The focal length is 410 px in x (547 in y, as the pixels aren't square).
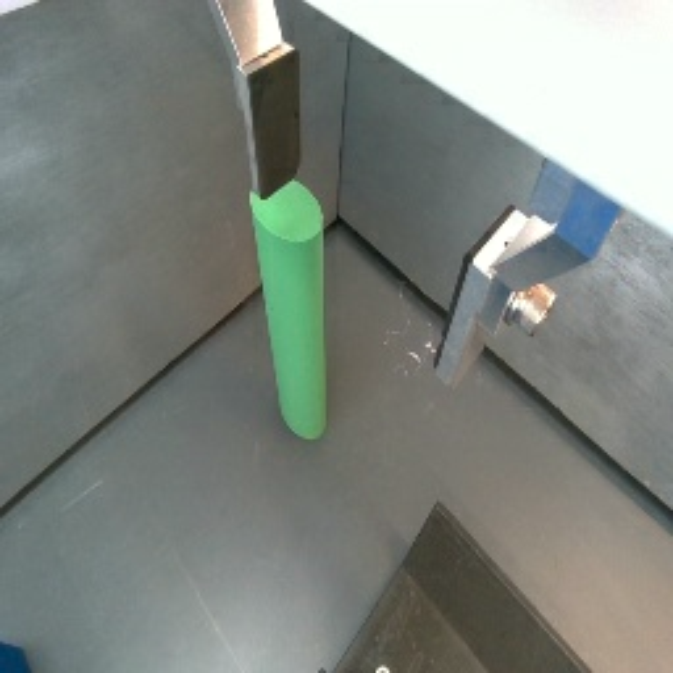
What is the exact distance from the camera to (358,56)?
398 millimetres

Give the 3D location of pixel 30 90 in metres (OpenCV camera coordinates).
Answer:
(-0.203, -0.127, 0.277)

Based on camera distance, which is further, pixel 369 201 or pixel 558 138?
pixel 369 201

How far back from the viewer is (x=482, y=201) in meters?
0.339

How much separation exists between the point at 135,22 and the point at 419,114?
0.236m

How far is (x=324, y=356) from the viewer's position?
0.854ft

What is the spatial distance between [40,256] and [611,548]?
417 mm

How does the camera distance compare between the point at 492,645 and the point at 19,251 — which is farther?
the point at 19,251

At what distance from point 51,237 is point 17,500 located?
140 mm

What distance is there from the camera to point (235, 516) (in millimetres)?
283

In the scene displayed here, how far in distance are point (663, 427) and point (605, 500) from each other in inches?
2.08

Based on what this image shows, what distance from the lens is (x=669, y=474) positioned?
0.275 m

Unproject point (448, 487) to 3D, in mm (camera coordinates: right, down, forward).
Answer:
(85, 79, 292)

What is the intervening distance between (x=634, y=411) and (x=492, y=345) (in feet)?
0.327

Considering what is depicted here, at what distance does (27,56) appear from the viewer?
27.6 cm

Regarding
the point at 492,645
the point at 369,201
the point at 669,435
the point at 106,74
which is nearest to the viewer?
the point at 492,645

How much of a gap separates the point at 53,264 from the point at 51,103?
8.3cm

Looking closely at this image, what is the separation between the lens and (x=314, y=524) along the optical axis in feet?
0.919

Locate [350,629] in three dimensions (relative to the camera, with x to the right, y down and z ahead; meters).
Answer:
(0.014, 0.133, 0.251)

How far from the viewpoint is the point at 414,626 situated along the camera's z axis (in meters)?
0.246

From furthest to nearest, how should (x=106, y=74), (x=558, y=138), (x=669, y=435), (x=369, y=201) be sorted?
(x=369, y=201) → (x=106, y=74) → (x=669, y=435) → (x=558, y=138)

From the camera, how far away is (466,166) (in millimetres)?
345

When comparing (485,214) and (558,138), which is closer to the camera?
(558,138)
